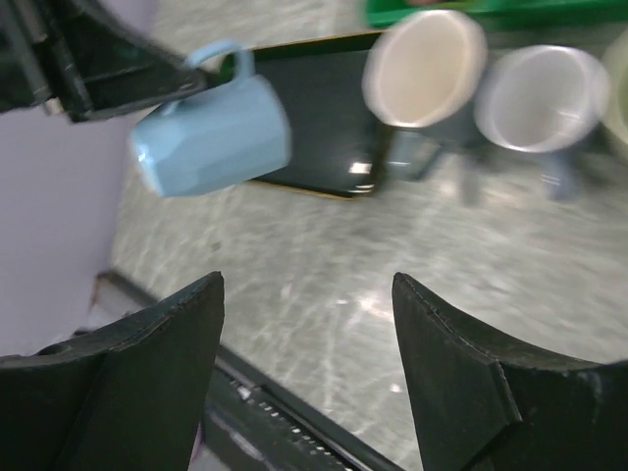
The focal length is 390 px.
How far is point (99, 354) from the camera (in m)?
0.071
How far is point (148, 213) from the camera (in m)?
0.725
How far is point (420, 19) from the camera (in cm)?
27.7
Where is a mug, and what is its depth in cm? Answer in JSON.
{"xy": [210, 141], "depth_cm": 28.8}
